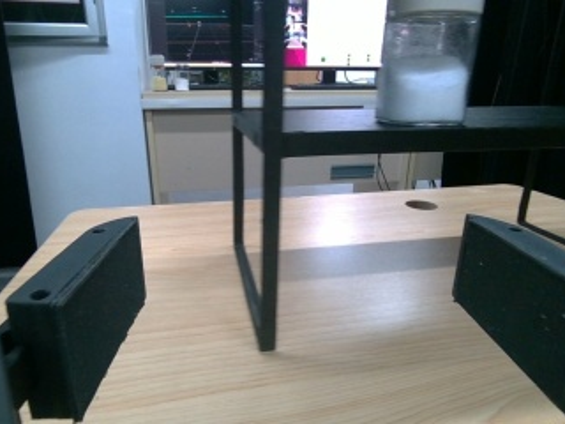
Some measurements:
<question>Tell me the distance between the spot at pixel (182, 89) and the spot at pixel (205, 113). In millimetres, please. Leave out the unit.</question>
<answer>144</answer>
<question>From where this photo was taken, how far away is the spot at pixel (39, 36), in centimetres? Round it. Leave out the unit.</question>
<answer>131</answer>
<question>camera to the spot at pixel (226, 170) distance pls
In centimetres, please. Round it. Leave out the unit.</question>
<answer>170</answer>
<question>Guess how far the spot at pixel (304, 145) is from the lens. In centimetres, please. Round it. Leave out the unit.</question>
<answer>23</answer>
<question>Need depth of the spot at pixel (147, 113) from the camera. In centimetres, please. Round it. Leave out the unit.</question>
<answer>152</answer>
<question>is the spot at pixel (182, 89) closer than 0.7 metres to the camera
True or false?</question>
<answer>False</answer>
